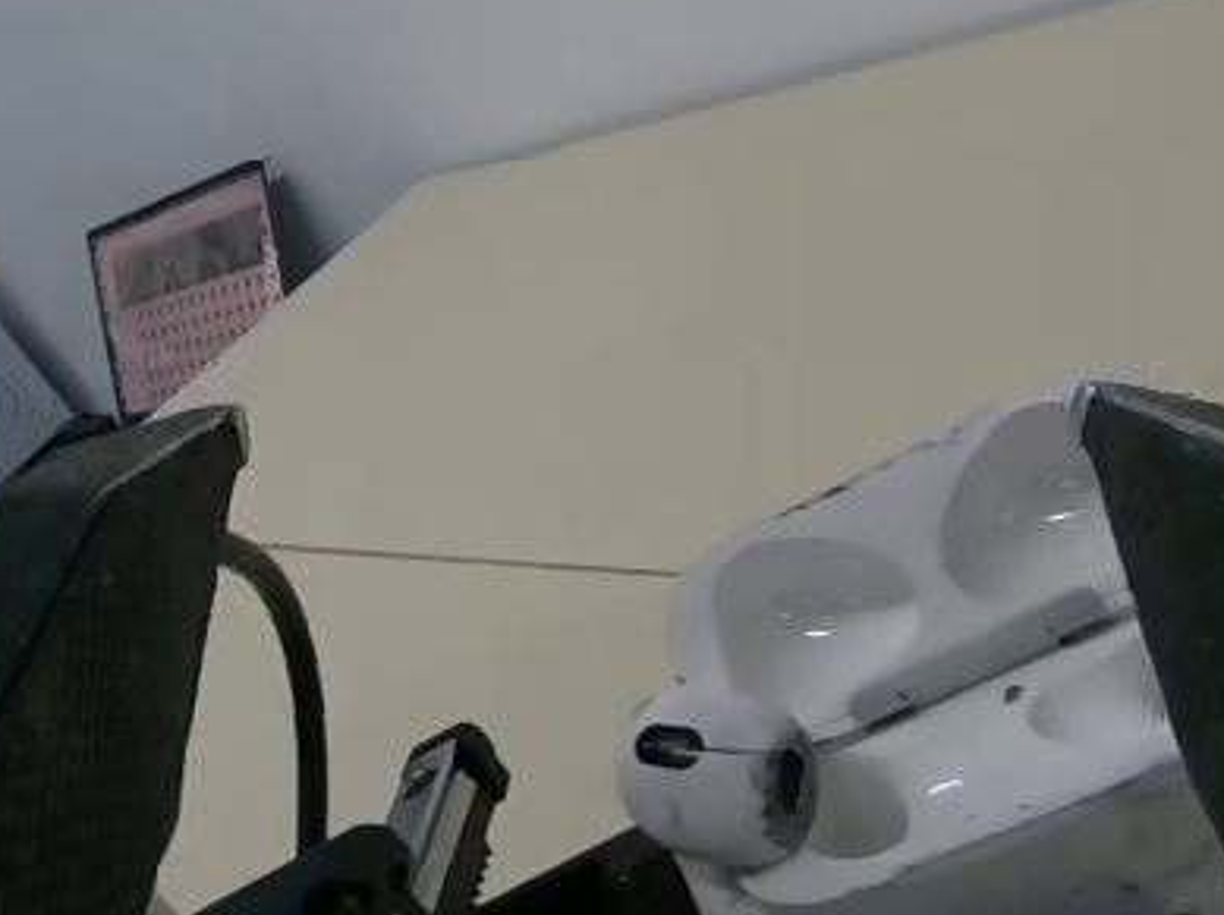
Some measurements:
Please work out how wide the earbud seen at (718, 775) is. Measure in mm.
18 millimetres
